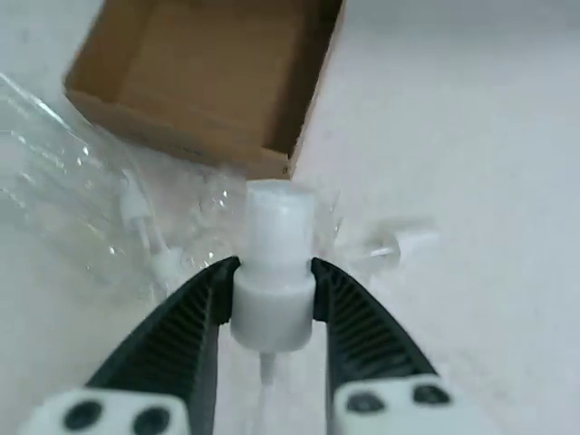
(1) Estimate the real-world distance between the spot at pixel <317, 385> and the spot at pixel <518, 25>. No need to be exact.
Solution: 13 in
(2) What's the depth to the spot at pixel <463, 216>? No need to be exact.
Solution: 12 in
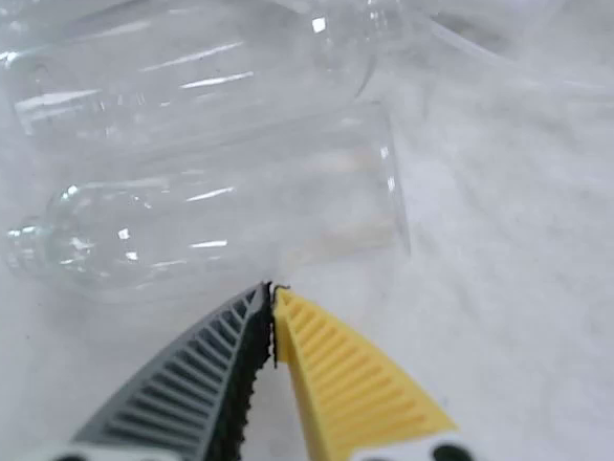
(3) Estimate the real-world distance between the spot at pixel <20, 125> and the spot at pixel <425, 99>. No need to be exact.
Solution: 6 in
(4) What's the depth to the spot at pixel <425, 99>? No need to be exact.
Solution: 6 in
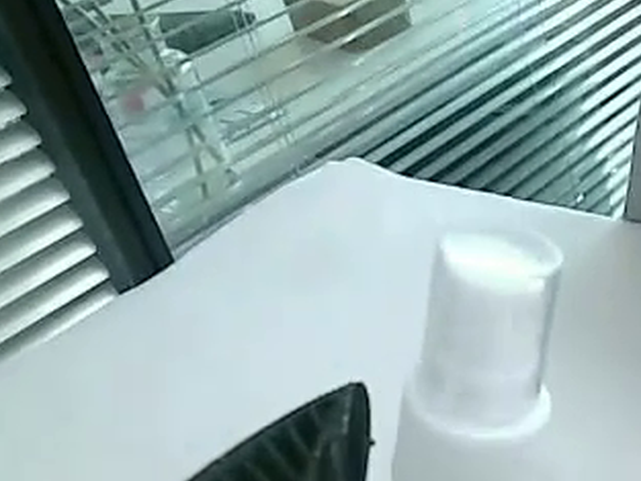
(5) Estimate the real-world distance between the spot at pixel <492, 136> and the spot at pixel <388, 21>. No need to be exact.
Solution: 7 in
(6) What's the depth to the spot at pixel <492, 136>? No need to be exact.
Solution: 38 in
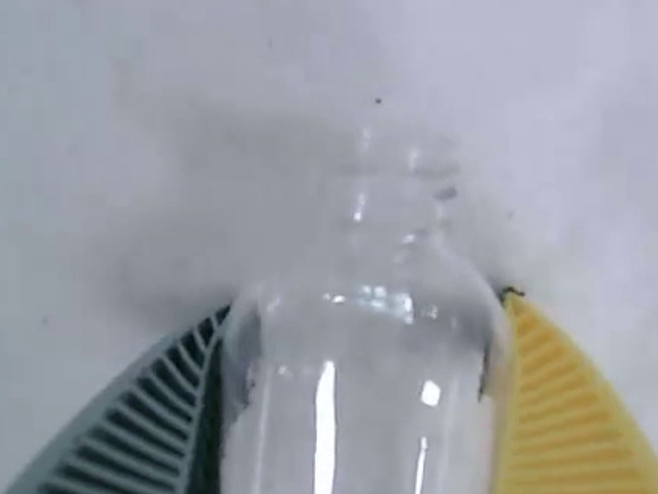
(7) Estimate the real-world distance between the spot at pixel <640, 36> and the spot at pixel <366, 156>. No need to be exact.
Solution: 2 in
(8) What's the depth to the spot at pixel <31, 13>? No need to be exact.
Solution: 4 in
